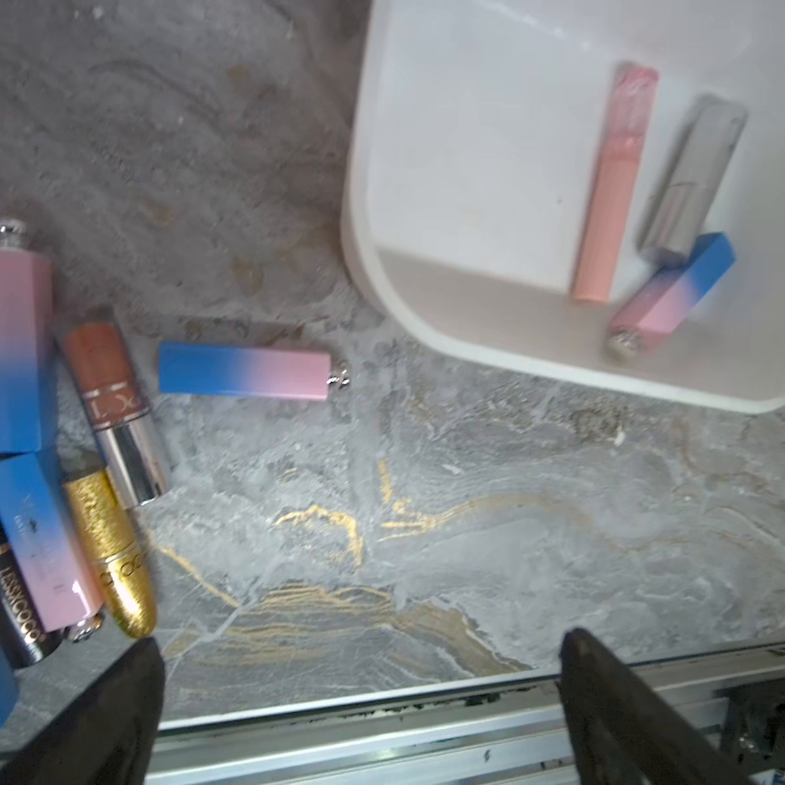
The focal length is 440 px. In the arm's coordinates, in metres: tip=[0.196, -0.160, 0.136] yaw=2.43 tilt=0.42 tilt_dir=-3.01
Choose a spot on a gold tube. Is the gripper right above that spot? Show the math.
Gold tube: at (101, 521)
Spot straight below the gripper: (290, 471)
Error right in the image ≈ -0.079 m
Error up in the image ≈ -0.008 m
Image right, in the arm's axes = (cos(yaw), sin(yaw)) = (cos(2.43), sin(2.43)) = (-0.757, 0.653)
Image up, in the arm's axes = (-sin(yaw), cos(yaw)) = (-0.653, -0.757)
Move = error right × image right + error up × image up = -0.079 × (-0.757, 0.653) + (-0.008) × (-0.653, -0.757) = (0.065, -0.046) m
Goal = tip + move = (0.196, -0.160) + (0.065, -0.046) = (0.261, -0.206) m
Length of the move = √(0.065² + (-0.046)²) = 0.080 m
Lined up (within 0.02 m)? 0.080 ≥ 0.02, so no
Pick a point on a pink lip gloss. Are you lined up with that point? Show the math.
Pink lip gloss: at (629, 116)
Spot straight below the gripper: (290, 471)
Error right in the image ≈ 0.175 m
Error up in the image ≈ 0.163 m
Image right, in the arm's axes = (cos(yaw), sin(yaw)) = (cos(2.43), sin(2.43)) = (-0.757, 0.653)
Image up, in the arm's axes = (-sin(yaw), cos(yaw)) = (-0.653, -0.757)
Move = error right × image right + error up × image up = 0.175 × (-0.757, 0.653) + 0.163 × (-0.653, -0.757) = (-0.239, -0.009) m
Goal = tip + move = (0.196, -0.160) + (-0.239, -0.009) = (-0.043, -0.169) m
Length of the move = √((-0.239)² + (-0.009)²) = 0.239 m
Lined up (within 0.02 m)? 0.239 ≥ 0.02, so no
